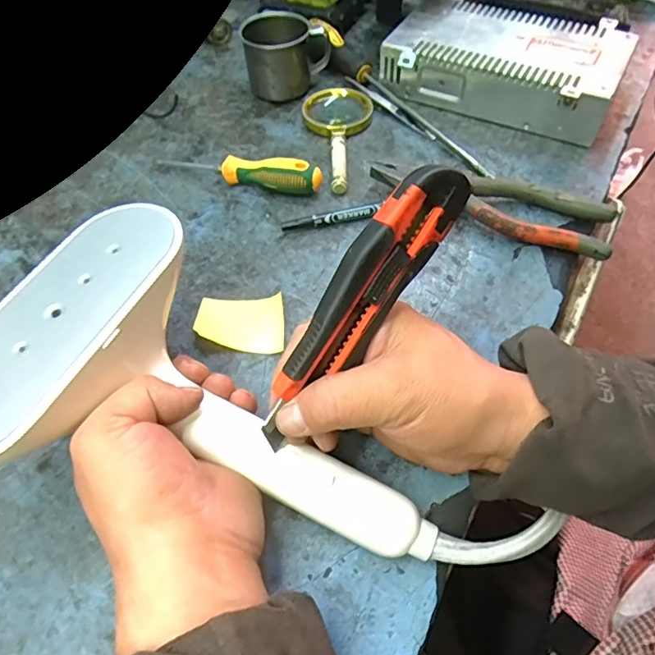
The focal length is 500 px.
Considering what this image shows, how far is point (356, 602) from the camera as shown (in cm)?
26.7

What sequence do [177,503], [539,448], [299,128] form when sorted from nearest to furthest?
[177,503]
[539,448]
[299,128]

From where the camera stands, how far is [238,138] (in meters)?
0.494

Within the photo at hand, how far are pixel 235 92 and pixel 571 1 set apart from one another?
418mm

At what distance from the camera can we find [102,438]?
0.226 meters

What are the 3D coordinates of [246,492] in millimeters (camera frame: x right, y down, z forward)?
(-41, 85, 257)

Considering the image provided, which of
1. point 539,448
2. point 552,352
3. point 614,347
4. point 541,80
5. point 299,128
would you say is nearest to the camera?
point 539,448

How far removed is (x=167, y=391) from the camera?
25.5cm

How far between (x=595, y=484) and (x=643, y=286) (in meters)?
1.369

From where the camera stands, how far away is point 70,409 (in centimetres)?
23.0

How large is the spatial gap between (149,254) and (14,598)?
0.204 metres

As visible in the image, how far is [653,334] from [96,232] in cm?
142.0

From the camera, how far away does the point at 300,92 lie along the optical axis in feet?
1.749

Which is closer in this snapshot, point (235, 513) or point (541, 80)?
point (235, 513)

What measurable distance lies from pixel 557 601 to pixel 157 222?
1.588 ft

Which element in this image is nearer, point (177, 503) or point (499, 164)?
point (177, 503)

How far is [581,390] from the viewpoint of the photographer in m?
0.249

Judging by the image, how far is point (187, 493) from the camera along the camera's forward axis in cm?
22.7

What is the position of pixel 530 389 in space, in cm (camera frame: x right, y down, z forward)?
(10.5, 3.2, 26.2)

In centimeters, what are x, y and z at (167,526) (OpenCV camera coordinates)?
(-6.9, 8.5, 21.5)

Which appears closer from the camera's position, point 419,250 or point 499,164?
point 419,250

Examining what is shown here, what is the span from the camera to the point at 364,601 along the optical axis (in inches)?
10.50

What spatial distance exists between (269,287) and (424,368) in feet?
0.580
